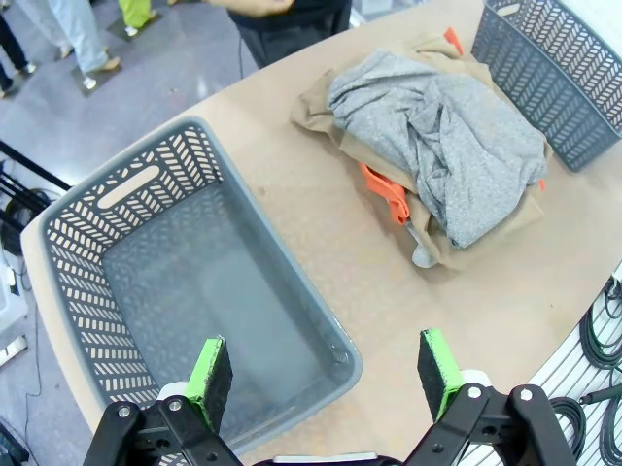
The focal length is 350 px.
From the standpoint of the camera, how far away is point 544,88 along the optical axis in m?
0.410

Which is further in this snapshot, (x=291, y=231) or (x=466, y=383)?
(x=291, y=231)

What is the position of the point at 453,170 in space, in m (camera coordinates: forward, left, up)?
(0.335, -0.144, 0.065)

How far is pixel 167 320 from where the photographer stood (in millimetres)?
392

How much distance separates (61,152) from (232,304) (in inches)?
69.01

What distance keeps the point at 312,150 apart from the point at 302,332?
0.773 ft

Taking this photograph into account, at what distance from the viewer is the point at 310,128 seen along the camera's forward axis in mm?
455

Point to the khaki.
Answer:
(321, 97)

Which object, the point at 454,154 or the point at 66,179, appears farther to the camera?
the point at 66,179

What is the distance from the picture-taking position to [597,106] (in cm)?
49.0

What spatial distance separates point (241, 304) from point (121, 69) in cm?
193.8

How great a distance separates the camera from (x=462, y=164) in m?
0.337

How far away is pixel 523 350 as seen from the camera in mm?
374

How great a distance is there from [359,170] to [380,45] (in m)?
0.255

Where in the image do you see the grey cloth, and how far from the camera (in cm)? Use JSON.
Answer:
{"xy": [447, 135], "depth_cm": 34.7}

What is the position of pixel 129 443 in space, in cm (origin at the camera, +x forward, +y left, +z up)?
(7.5, 4.9, -5.7)

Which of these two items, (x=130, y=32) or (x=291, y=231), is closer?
(x=291, y=231)

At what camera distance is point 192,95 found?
157.5 cm

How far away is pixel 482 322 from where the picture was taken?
0.388m
